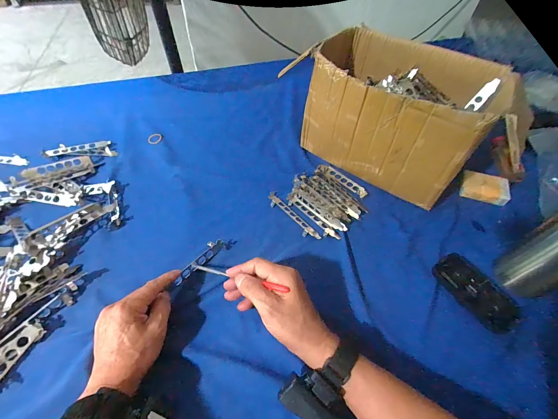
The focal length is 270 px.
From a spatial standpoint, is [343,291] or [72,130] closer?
[343,291]

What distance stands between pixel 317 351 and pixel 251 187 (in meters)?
0.315

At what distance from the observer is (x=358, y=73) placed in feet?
1.945

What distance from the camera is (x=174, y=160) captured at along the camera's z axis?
0.568 metres

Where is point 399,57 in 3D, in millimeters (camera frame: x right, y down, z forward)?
(234, -294, 528)

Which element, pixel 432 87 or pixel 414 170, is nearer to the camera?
pixel 414 170

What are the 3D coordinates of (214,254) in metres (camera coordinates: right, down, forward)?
(-0.103, 0.071, 0.432)

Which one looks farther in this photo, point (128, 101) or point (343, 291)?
point (128, 101)

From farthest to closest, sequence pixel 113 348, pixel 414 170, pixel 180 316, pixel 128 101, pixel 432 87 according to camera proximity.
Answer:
pixel 128 101
pixel 432 87
pixel 414 170
pixel 180 316
pixel 113 348

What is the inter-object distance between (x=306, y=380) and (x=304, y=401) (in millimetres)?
19

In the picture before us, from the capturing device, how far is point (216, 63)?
1.089 m

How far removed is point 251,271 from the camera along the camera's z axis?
1.105ft

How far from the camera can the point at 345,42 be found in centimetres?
53.0

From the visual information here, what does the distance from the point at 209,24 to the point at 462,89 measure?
879 millimetres

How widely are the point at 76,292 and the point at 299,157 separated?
450 mm

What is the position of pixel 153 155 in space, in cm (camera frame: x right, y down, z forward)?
(-26.5, -11.5, 57.7)

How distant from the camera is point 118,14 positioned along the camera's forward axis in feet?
2.704

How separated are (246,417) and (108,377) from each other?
0.515 feet

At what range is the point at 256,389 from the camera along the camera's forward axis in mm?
326

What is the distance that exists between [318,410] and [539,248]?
370 millimetres

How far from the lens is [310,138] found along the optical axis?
0.559 m

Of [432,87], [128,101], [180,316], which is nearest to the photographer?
[180,316]

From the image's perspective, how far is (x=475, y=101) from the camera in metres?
0.484
